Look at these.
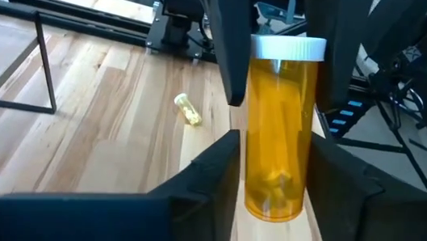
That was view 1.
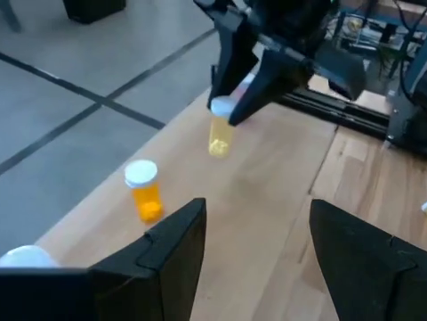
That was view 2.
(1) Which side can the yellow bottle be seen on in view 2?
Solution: left
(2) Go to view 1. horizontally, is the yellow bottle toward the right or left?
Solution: right
